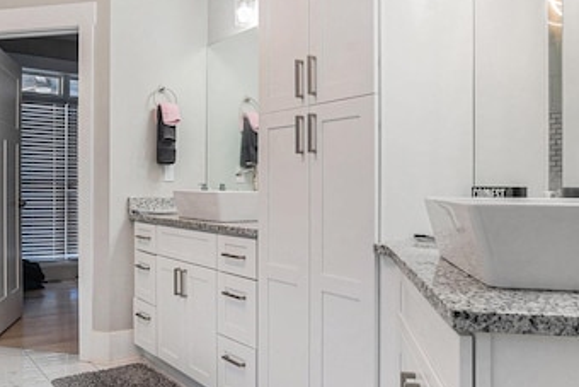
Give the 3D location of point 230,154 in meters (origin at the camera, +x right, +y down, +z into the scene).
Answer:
(-0.36, -0.23, 3.14)

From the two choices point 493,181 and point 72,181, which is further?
point 72,181

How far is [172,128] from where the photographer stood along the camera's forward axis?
3.15 metres

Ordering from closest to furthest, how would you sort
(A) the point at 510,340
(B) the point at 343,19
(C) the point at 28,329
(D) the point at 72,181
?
(A) the point at 510,340
(B) the point at 343,19
(C) the point at 28,329
(D) the point at 72,181

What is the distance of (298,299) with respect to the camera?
1.94 metres

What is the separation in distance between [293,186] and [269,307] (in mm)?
494

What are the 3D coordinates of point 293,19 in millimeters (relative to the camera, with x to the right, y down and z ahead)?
(7, -647, 1981)

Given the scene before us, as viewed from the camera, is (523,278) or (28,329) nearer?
(523,278)

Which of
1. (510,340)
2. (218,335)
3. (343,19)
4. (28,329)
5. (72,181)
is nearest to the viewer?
(510,340)

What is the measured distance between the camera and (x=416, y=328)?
1.23m

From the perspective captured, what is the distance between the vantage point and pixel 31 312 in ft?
13.0

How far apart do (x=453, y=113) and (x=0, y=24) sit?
8.73 ft

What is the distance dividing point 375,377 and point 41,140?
15.2 feet

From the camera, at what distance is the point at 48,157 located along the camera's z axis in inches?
206

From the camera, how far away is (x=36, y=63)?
5012mm

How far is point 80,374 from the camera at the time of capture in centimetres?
277

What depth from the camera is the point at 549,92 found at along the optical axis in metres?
1.78

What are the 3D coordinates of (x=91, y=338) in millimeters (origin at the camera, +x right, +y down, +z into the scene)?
(-1181, 861, 2995)

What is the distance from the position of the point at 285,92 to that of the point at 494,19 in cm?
74

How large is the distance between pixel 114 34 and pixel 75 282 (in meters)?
3.11

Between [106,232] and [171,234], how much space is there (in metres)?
0.59

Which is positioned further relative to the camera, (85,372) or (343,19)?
(85,372)

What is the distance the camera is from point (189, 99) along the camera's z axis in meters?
3.34
